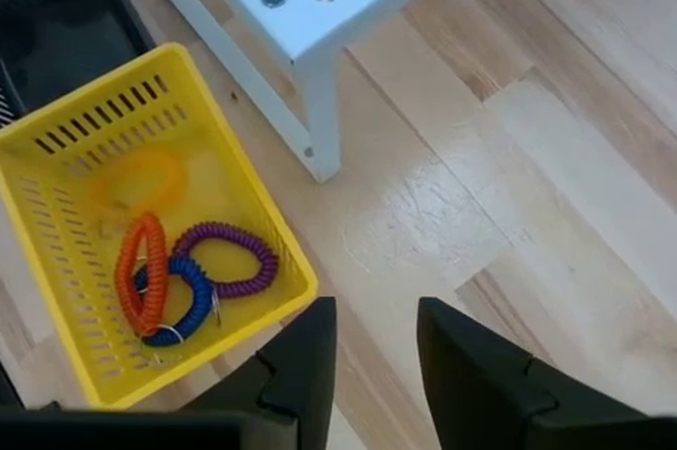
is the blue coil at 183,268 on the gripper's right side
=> No.
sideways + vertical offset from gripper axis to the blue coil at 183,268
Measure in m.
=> 0.091 m to the left, then 0.051 m down.
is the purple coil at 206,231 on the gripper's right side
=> No.
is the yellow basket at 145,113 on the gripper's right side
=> No.
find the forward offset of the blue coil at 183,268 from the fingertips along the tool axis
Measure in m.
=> ~0.139 m.
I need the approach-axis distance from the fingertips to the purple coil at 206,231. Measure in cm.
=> ~16.1 cm.
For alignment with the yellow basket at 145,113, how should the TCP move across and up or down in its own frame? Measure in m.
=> 0.118 m to the left, then 0.026 m up.
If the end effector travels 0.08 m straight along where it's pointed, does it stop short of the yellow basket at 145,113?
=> Yes.
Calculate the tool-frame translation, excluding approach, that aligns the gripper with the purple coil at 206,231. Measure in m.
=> 0.083 m to the left, then 0.039 m down.
